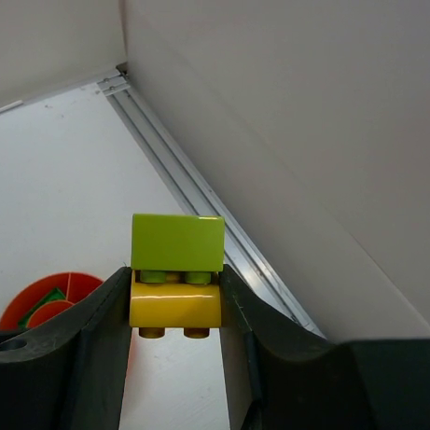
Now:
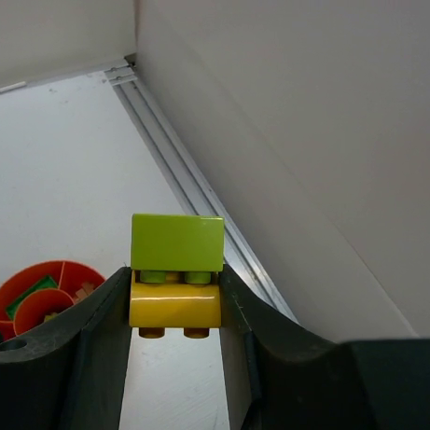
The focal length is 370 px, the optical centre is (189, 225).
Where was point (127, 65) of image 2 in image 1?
[119, 75]
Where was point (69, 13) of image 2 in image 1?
[58, 29]
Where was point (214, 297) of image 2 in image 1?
moved
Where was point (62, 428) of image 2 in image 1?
on the gripper
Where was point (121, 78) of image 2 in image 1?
[114, 88]
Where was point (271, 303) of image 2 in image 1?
[279, 298]
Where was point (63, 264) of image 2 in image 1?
[70, 275]
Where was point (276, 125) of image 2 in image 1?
[267, 122]
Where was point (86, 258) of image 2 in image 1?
[92, 269]
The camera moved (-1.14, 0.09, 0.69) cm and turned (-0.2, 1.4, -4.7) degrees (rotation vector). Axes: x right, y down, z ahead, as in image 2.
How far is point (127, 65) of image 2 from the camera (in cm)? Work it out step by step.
Same point in image 1: (119, 75)
Lens distortion: small
Corrected for the turn = (119, 75) rotated by (0.2, -1.4, 4.7) degrees = (122, 67)
Shift in x = 122 − 127 = -5 px, too small to triangulate
Estimated depth ≈ 77.3 cm
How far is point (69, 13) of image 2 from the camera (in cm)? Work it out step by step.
Same point in image 1: (58, 29)
Lens distortion: small
Corrected for the turn = (58, 29) rotated by (0.2, -1.4, 4.7) degrees = (64, 15)
Shift in x = 64 − 69 = -5 px, too small to triangulate
Estimated depth ≈ 65.8 cm
